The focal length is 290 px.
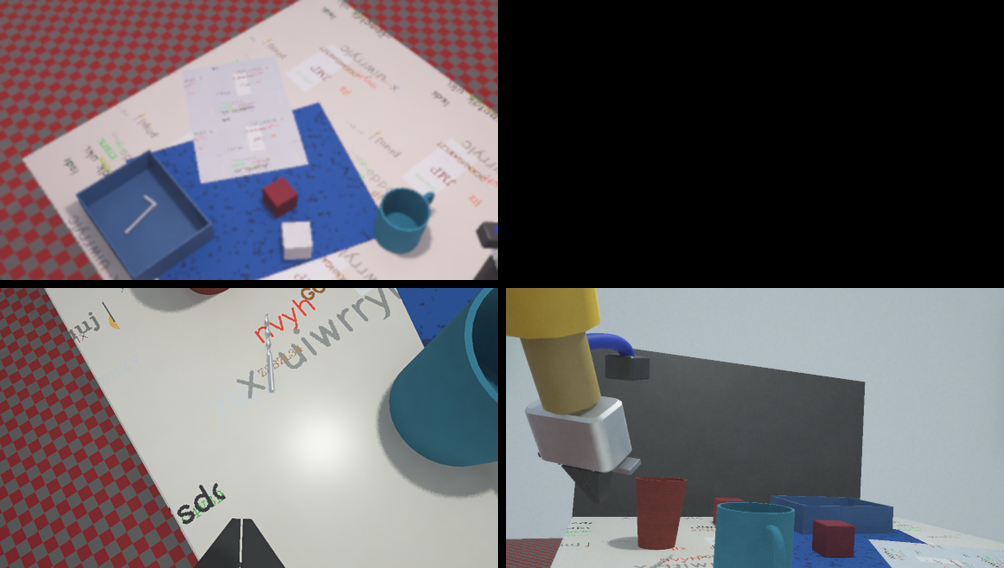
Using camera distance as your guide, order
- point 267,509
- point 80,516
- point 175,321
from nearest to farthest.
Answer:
point 267,509
point 175,321
point 80,516

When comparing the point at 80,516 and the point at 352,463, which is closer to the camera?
the point at 352,463

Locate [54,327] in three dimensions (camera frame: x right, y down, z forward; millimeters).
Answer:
(-904, -465, 1363)

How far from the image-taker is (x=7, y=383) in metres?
1.312

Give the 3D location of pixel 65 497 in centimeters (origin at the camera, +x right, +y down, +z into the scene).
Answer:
(-73.0, 27.4, 116.6)

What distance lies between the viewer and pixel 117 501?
3.759ft

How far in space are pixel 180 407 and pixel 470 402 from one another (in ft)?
0.576

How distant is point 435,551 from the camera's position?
0.185m

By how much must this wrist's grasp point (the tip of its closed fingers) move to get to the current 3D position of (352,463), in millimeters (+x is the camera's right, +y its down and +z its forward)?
(74, -15, 90)

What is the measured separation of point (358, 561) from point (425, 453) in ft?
0.271

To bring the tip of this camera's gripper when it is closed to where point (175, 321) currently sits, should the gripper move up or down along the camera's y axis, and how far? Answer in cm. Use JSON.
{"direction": "up", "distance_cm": 12.7}

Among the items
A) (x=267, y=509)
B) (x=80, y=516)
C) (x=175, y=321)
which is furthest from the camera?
(x=80, y=516)

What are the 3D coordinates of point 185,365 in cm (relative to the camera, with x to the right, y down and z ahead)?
(-5.0, -4.9, 22.9)

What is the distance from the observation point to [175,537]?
3.595ft

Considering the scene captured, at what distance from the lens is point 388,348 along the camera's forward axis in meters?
0.220

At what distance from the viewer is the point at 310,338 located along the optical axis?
22.7 centimetres

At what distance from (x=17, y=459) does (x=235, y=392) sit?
139.1cm

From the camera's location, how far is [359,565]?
0.611 feet

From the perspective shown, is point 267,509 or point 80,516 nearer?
point 267,509

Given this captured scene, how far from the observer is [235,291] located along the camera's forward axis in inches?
9.53

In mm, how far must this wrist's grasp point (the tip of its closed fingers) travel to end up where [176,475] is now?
109

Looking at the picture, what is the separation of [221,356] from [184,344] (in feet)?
0.107

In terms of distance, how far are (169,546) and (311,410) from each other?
1.044 metres

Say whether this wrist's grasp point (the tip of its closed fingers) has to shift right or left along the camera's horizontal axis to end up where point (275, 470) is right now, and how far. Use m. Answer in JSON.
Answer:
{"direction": "right", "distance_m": 0.021}

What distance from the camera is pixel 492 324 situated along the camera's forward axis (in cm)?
17.4

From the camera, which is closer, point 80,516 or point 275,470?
point 275,470

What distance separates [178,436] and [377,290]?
193 millimetres
